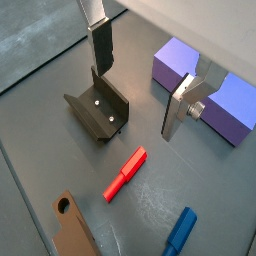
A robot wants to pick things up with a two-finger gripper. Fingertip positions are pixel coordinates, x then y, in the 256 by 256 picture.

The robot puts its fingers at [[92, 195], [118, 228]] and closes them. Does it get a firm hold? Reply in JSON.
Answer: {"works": false, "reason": "slips"}

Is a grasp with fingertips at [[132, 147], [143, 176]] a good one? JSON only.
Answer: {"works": true}

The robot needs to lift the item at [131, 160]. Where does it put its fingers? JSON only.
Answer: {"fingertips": [[118, 166], [133, 186]]}

